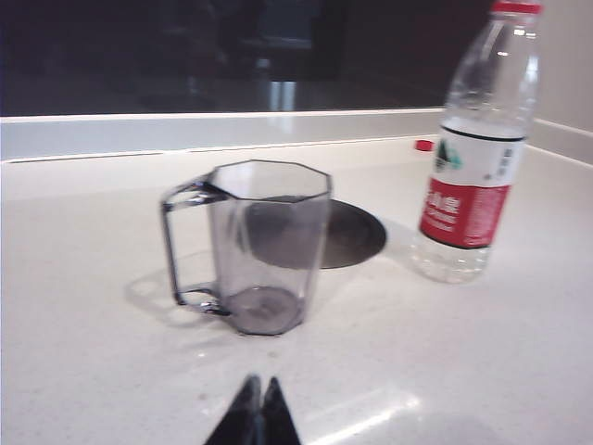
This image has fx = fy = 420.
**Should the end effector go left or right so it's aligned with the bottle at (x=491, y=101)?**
To line up with the bottle at (x=491, y=101), the gripper must shift right.

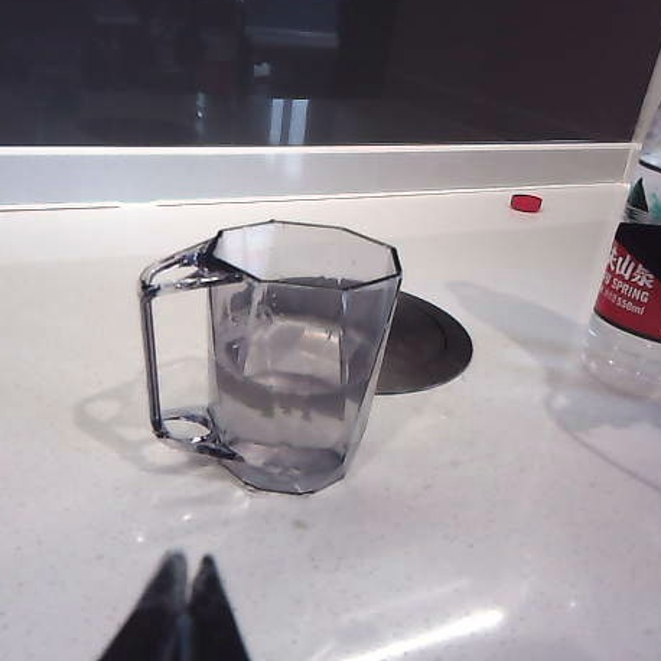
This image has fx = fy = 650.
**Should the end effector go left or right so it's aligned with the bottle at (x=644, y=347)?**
To line up with the bottle at (x=644, y=347), the gripper must shift right.

